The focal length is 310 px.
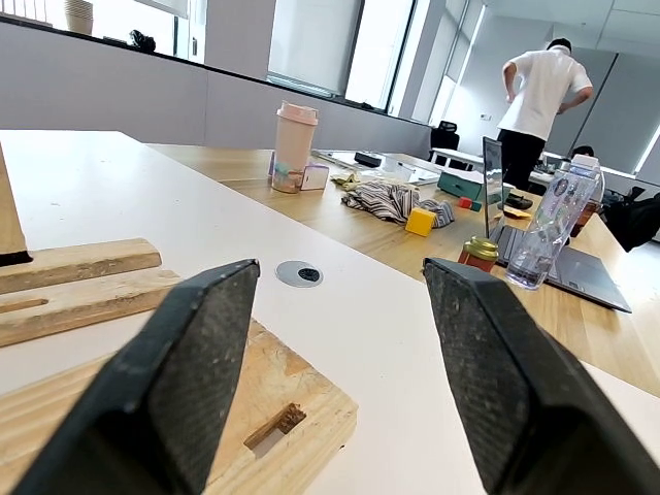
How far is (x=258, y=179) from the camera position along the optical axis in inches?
30.47

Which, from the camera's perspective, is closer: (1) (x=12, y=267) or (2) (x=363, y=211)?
(1) (x=12, y=267)

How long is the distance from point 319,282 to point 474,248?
10.09 inches

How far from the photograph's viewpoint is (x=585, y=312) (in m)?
0.500

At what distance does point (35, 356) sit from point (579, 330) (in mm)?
595

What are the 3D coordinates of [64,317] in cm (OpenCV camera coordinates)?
(-20.5, 4.5, 23.6)

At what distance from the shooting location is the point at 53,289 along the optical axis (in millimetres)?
248

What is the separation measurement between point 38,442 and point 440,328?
0.195 m

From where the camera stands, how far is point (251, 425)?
0.170 metres

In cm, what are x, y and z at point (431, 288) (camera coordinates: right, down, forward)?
(3.0, 0.9, 9.9)

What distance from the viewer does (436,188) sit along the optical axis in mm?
1250

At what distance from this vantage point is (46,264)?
0.247 meters

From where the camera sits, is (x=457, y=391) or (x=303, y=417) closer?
(x=457, y=391)

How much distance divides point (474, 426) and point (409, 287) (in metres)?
0.357

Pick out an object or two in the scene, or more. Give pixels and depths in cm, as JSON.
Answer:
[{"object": "bottle", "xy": [552, 230], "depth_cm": 50.7}, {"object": "cup", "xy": [292, 149], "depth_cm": 68.2}]

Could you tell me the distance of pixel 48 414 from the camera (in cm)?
15.9

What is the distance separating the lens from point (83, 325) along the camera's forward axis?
246 mm
